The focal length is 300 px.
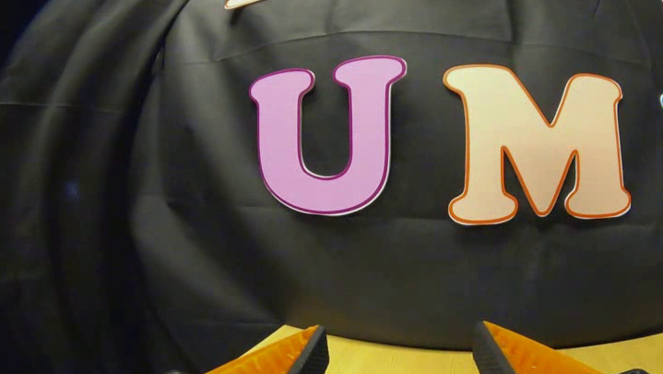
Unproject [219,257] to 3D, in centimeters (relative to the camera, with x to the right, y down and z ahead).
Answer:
(-26.5, 17.2, 62.6)

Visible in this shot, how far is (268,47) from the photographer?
565 millimetres

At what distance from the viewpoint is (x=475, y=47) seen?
41.5 centimetres

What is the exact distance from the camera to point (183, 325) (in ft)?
2.113

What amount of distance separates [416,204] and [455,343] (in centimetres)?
33.5

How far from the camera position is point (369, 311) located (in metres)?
0.519

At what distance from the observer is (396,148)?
46.0 centimetres

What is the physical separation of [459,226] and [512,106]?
241 mm

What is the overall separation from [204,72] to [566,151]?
77.9 centimetres

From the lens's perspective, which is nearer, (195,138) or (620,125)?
(620,125)

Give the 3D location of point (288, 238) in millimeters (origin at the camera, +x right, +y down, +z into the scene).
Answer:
(-85, 109, 549)

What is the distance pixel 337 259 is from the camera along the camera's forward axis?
519 millimetres

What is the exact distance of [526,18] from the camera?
38.4cm

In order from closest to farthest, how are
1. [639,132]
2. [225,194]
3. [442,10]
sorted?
[639,132], [442,10], [225,194]

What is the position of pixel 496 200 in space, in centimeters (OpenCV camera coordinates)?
(25.5, 2.3, 40.5)

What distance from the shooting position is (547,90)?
36.6 centimetres

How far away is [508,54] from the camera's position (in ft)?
1.295

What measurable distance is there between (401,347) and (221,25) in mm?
966

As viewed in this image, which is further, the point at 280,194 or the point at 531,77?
the point at 280,194

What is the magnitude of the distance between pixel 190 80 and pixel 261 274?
0.541 meters

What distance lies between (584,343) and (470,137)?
534 millimetres

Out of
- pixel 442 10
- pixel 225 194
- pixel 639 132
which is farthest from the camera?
pixel 225 194

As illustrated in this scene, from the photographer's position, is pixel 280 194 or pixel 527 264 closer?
pixel 527 264
